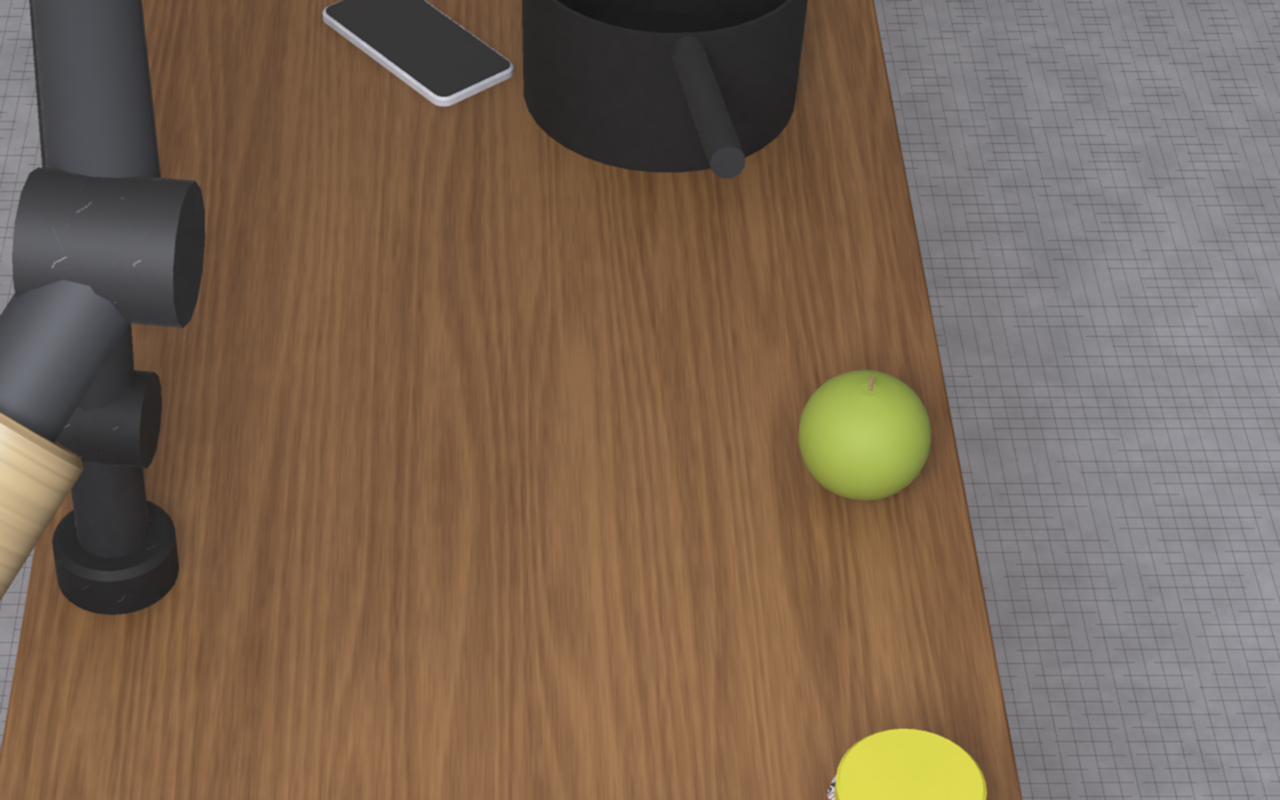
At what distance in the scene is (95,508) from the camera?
5.085 ft

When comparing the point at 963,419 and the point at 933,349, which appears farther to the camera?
the point at 963,419

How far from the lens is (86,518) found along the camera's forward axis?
1.558m

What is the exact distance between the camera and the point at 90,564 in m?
1.571

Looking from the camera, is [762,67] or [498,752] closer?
[498,752]

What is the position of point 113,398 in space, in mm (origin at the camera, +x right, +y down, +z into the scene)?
(-283, -1, 1504)

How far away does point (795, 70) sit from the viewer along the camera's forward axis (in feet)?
6.365

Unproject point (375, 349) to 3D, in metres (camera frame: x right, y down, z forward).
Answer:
(-0.167, -0.032, 1.770)

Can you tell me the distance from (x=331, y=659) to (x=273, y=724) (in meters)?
0.057

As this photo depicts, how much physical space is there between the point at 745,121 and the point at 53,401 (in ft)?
3.222

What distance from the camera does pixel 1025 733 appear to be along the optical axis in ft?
8.023

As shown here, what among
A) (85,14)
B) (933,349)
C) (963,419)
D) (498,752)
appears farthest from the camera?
(963,419)

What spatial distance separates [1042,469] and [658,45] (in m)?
0.980

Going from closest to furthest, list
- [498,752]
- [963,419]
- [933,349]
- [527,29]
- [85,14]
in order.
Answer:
[85,14], [498,752], [933,349], [527,29], [963,419]

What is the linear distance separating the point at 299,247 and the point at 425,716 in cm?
42.1

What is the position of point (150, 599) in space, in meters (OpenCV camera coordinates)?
(-0.278, 0.113, 1.589)

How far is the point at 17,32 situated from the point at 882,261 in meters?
1.612

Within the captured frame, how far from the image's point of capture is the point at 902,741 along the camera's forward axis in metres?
1.407

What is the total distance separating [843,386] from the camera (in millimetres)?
1654

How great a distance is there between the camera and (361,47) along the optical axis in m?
2.009

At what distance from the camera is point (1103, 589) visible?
258.1 cm

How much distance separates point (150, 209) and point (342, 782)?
1.928ft

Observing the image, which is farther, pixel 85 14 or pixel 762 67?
pixel 762 67
